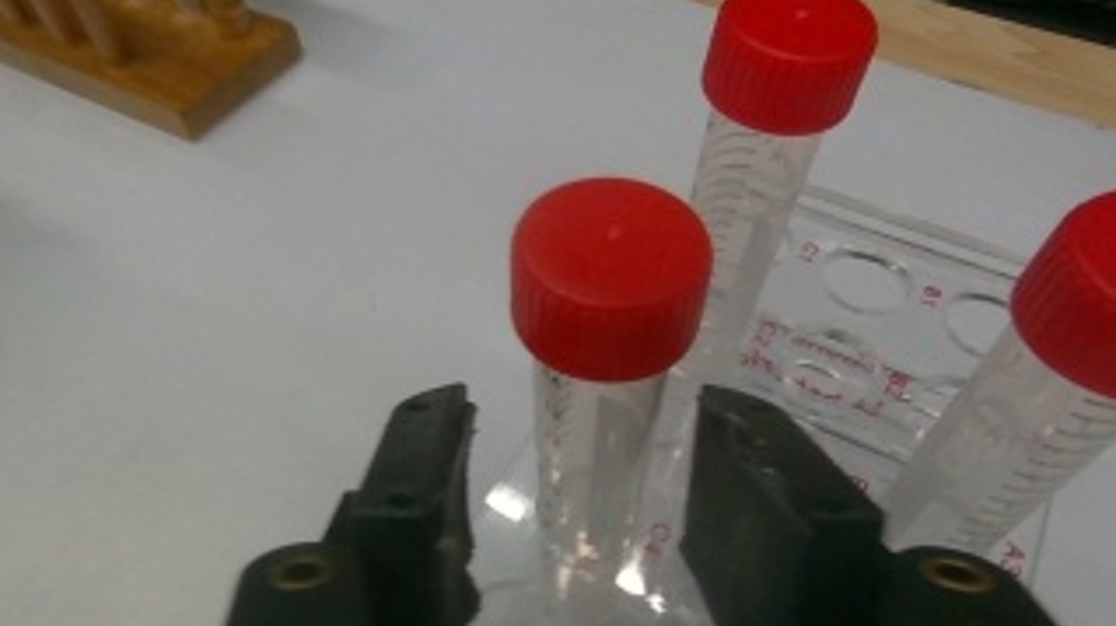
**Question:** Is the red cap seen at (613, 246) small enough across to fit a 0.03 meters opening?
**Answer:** yes

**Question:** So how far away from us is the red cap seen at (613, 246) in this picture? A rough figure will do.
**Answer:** It's roughly 0.06 meters from the lens.

